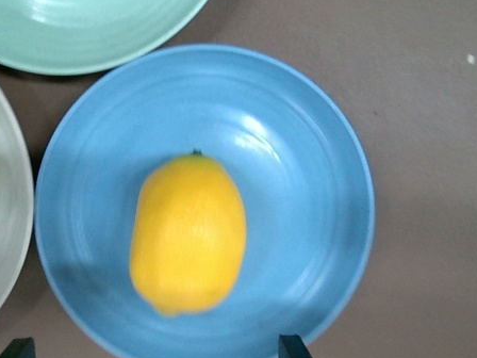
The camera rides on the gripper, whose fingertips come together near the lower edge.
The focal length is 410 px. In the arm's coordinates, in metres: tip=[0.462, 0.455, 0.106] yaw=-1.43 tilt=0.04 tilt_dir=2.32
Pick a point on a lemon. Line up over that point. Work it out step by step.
Lemon: at (187, 232)
Where the gripper would land: (165, 299)
Gap right in the image ≈ 0.012 m
Gap up in the image ≈ 0.035 m
Image right, in the arm's axes = (cos(yaw), sin(yaw)) = (cos(-1.43), sin(-1.43)) = (0.140, -0.990)
Image up, in the arm's axes = (-sin(yaw), cos(yaw)) = (0.990, 0.140)
Move = gap right × image right + gap up × image up = 0.012 × (0.140, -0.990) + 0.035 × (0.990, 0.140) = (0.036, -0.007) m
Goal = tip + move = (0.462, 0.455) + (0.036, -0.007) = (0.498, 0.448) m
Length of the move = √(0.036² + (-0.007)²) = 0.037 m
Lined up to begin with (within 0.02 m)? 0.037 ≥ 0.02, so no
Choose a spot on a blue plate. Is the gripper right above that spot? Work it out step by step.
Blue plate: at (309, 149)
Where the gripper would land: (165, 299)
Gap right in the image ≈ 0.084 m
Gap up in the image ≈ 0.073 m
Image right, in the arm's axes = (cos(yaw), sin(yaw)) = (cos(-1.43), sin(-1.43)) = (0.140, -0.990)
Image up, in the arm's axes = (-sin(yaw), cos(yaw)) = (0.990, 0.140)
Move = gap right × image right + gap up × image up = 0.084 × (0.140, -0.990) + 0.073 × (0.990, 0.140) = (0.084, -0.073) m
Goal = tip + move = (0.462, 0.455) + (0.084, -0.073) = (0.546, 0.382) m
Length of the move = √(0.084² + (-0.073)²) = 0.111 m
Lined up (within 0.02 m)? 0.111 ≥ 0.02, so no
